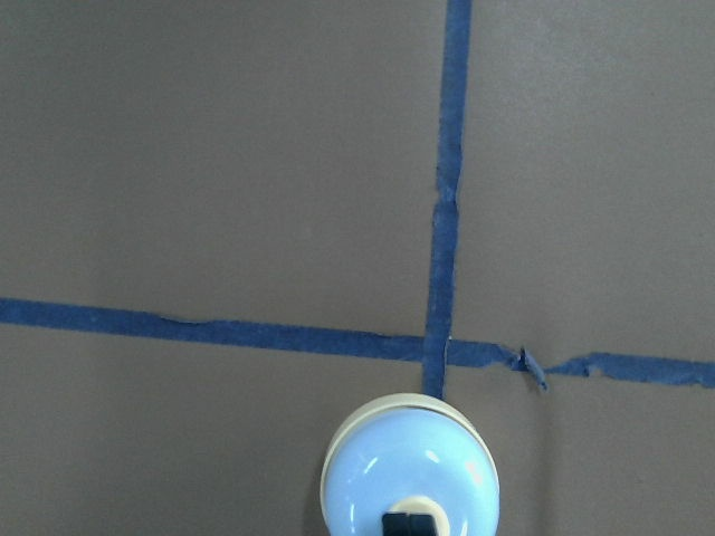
the point at column 558, row 434 depth value: 20.0 centimeters
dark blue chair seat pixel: Not in view
the bell depth from viewpoint: 16.3 centimeters
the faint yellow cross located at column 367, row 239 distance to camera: Not found
the point at column 601, row 431 range from camera: 20.0 centimeters
the tape cross located at column 438, row 350 z distance from camera: 20.3 centimeters
